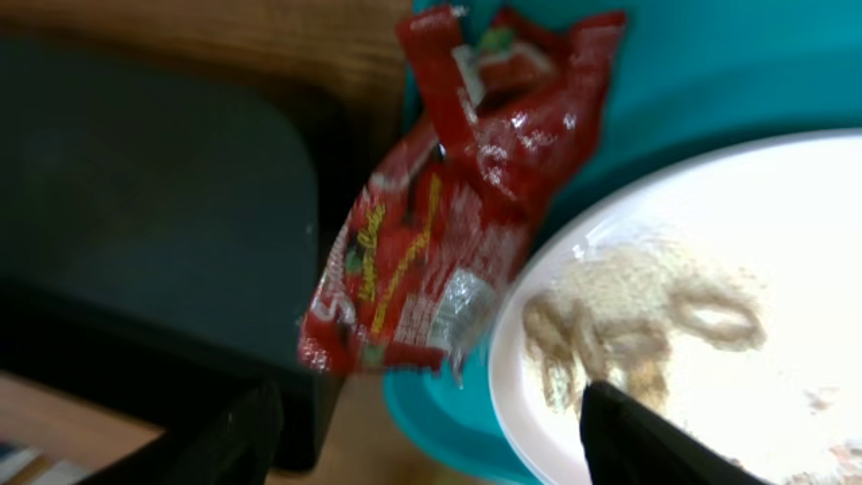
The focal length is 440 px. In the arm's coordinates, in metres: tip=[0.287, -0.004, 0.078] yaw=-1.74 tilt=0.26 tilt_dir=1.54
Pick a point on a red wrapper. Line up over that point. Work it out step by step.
Red wrapper: at (450, 208)
Where the gripper would land: (471, 276)
Error right in the image ≈ -0.008 m
Error up in the image ≈ 0.023 m
Image right, in the arm's axes = (cos(yaw), sin(yaw)) = (cos(-1.74), sin(-1.74)) = (-0.168, -0.986)
Image up, in the arm's axes = (-sin(yaw), cos(yaw)) = (0.986, -0.168)
Move = error right × image right + error up × image up = -0.008 × (-0.168, -0.986) + 0.023 × (0.986, -0.168) = (0.024, 0.004) m
Target = tip + move = (0.287, -0.004) + (0.024, 0.004) = (0.311, 0.000) m
Distance to move = √(0.024² + 0.004²) = 0.024 m
Already lined up (within 0.02 m)? 0.024 ≥ 0.02, so no
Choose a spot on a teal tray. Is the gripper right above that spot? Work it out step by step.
Teal tray: at (741, 68)
Where the gripper would land: (471, 276)
Error right in the image ≈ 0.066 m
Error up in the image ≈ 0.062 m
Image right, in the arm's axes = (cos(yaw), sin(yaw)) = (cos(-1.74), sin(-1.74)) = (-0.168, -0.986)
Image up, in the arm's axes = (-sin(yaw), cos(yaw)) = (0.986, -0.168)
Move = error right × image right + error up × image up = 0.066 × (-0.168, -0.986) + 0.062 × (0.986, -0.168) = (0.050, -0.075) m
Target = tip + move = (0.287, -0.004) + (0.050, -0.075) = (0.337, -0.079) m
Distance to move = √(0.050² + (-0.075)²) = 0.090 m
Lined up (within 0.02 m)? 0.090 ≥ 0.02, so no
